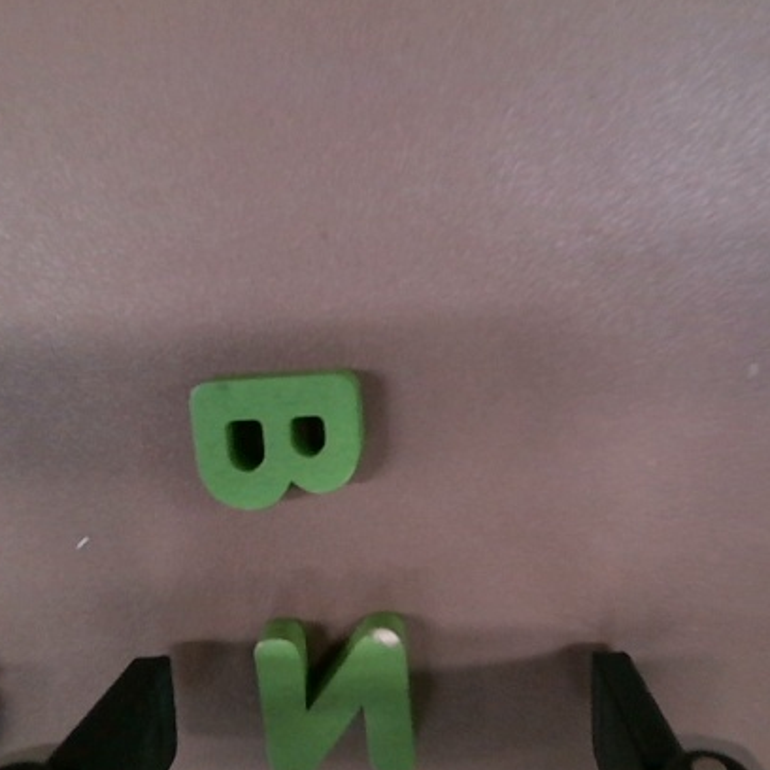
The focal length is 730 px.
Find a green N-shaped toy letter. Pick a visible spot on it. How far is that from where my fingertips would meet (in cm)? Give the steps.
Where the fingertips would meet: pixel (382, 669), depth ≈ 16.4 cm
Green N-shaped toy letter: pixel (306, 719), depth ≈ 14.3 cm
Forward = object depth - fingertip depth = 14.3 - 16.4 = -2.1 cm
Right of the fingertips ≈ -1.4 cm
Down from the fingertips ≈ 0.3 cm
Total distance = sqrt(forward^2 + right^2 + down^2) = sqrt((-2.1)^2 + (-1.4)^2 + 0.3^2) = 2.5 cm
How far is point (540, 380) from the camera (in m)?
0.140
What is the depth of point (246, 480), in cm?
13.7
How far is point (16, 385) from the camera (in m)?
0.143
